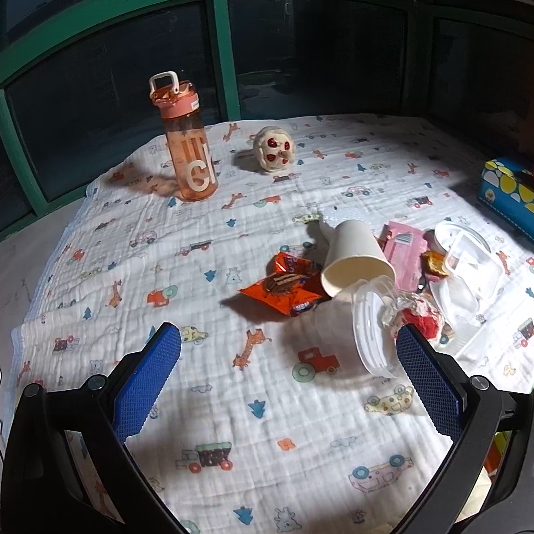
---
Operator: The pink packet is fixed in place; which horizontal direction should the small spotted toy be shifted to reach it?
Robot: right
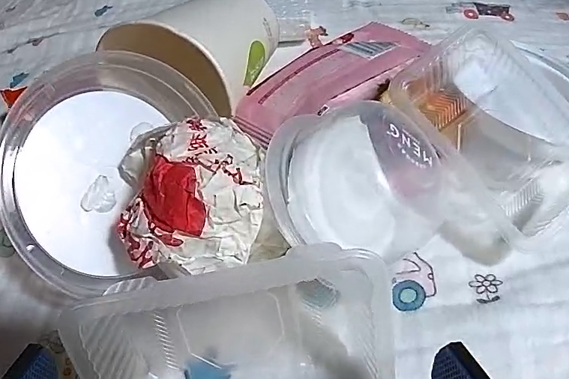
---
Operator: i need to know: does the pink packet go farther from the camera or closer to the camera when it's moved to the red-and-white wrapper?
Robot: closer
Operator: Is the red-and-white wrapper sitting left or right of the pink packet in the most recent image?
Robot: left
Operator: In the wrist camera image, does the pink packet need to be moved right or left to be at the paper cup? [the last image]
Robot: left
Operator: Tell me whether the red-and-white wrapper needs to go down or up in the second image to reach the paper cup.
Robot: up
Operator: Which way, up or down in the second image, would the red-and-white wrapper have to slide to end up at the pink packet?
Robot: up
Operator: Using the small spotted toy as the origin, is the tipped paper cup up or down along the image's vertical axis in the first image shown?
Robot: down
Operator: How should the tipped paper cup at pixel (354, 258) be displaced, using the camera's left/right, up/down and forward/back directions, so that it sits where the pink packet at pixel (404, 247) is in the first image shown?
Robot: right: 8.5 centimeters / up: 1.1 centimeters / forward: 7.0 centimeters
